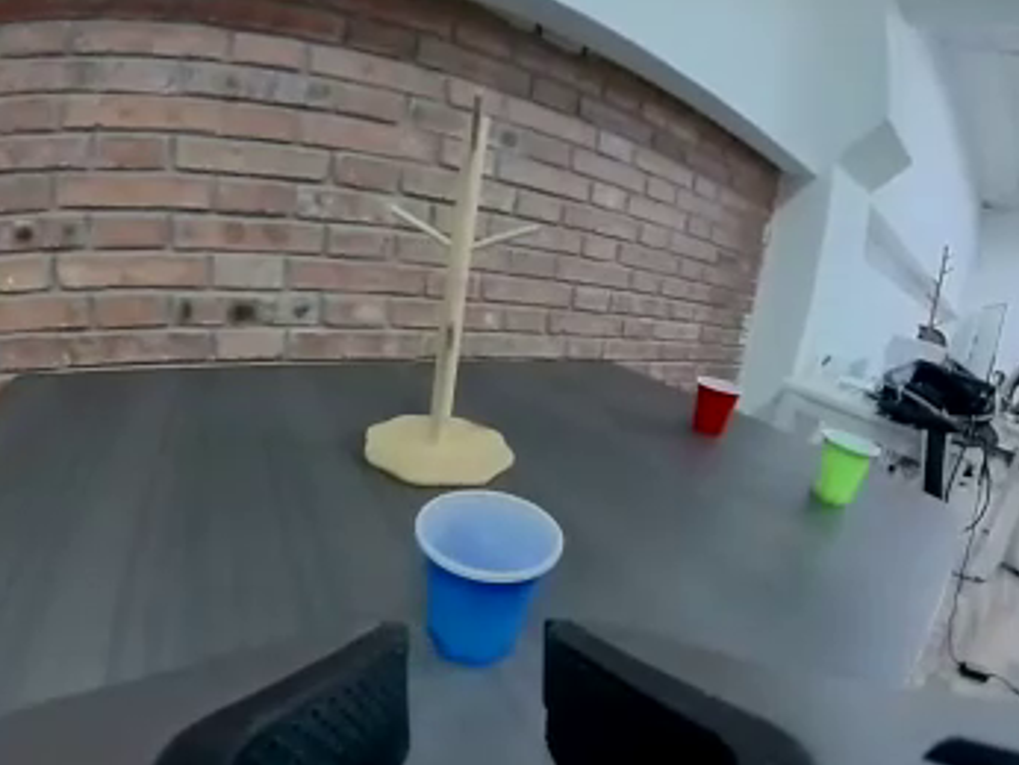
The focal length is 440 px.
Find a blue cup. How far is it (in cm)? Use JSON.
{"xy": [490, 548], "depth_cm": 24.6}
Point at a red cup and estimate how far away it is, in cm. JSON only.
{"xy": [717, 395], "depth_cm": 64.6}
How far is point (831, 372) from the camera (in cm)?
138.6
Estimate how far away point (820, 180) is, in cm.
119.3
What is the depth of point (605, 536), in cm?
37.4
